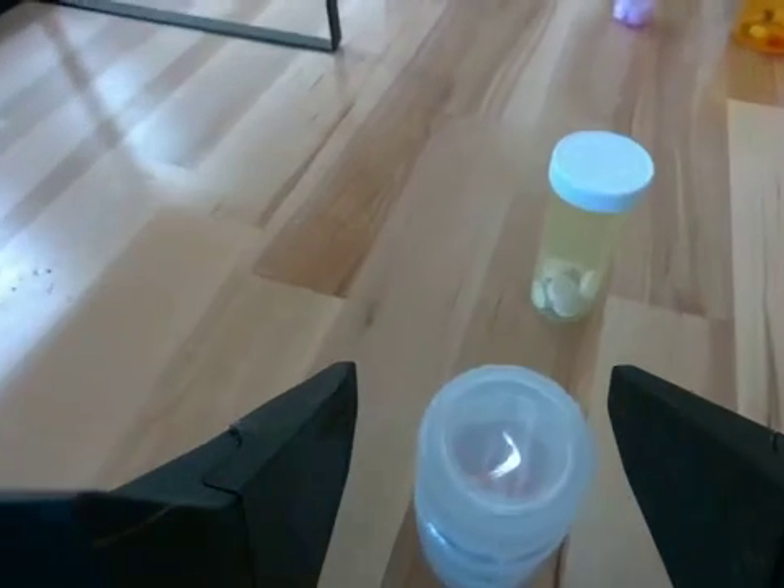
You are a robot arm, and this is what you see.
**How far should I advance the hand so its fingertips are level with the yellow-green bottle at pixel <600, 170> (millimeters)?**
44 millimeters

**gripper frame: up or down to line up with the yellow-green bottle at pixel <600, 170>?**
up

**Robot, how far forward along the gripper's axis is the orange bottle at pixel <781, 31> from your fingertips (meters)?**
0.225 meters

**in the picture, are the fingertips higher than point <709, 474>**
yes

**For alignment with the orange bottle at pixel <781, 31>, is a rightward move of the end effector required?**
yes

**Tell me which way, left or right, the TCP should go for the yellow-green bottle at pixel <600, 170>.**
right

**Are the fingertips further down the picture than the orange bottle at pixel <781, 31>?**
yes

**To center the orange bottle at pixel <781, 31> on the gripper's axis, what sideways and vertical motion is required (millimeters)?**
174 millimeters to the right; 95 millimeters up

